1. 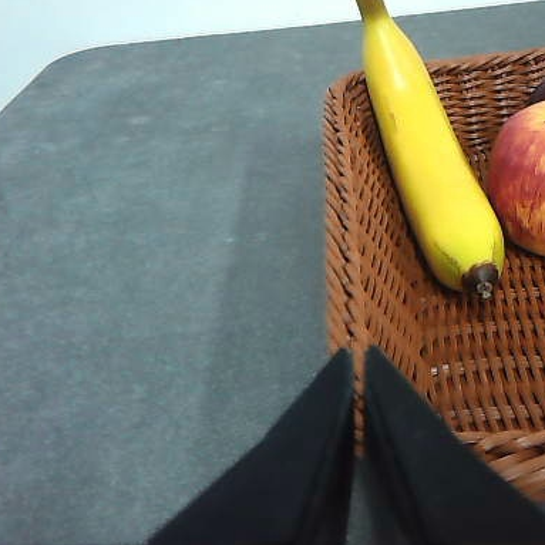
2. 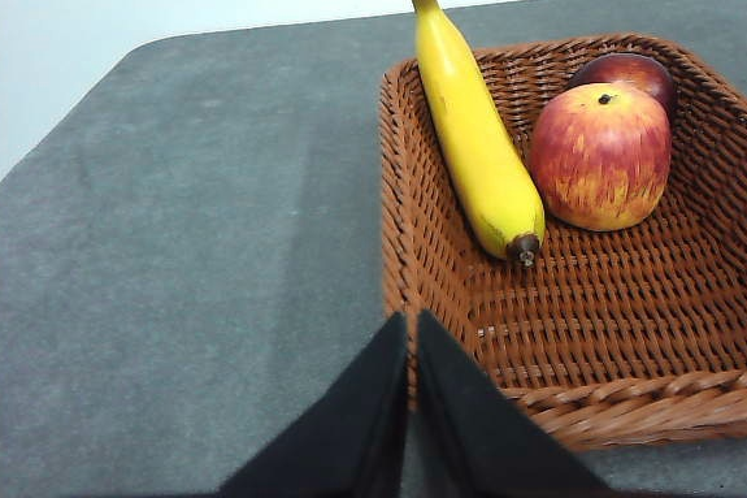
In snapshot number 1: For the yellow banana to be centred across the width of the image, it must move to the left.
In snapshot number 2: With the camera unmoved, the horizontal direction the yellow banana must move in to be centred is left.
